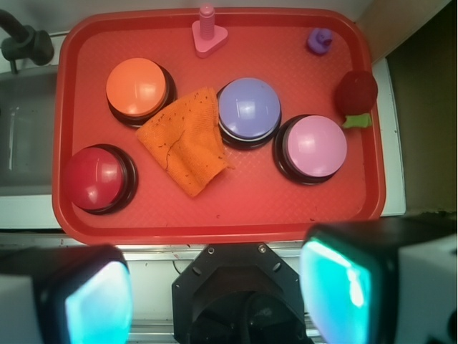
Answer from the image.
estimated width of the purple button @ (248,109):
6.8 centimeters
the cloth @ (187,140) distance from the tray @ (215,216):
9.6 centimeters
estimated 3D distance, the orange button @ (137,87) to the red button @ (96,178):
10.5 centimeters
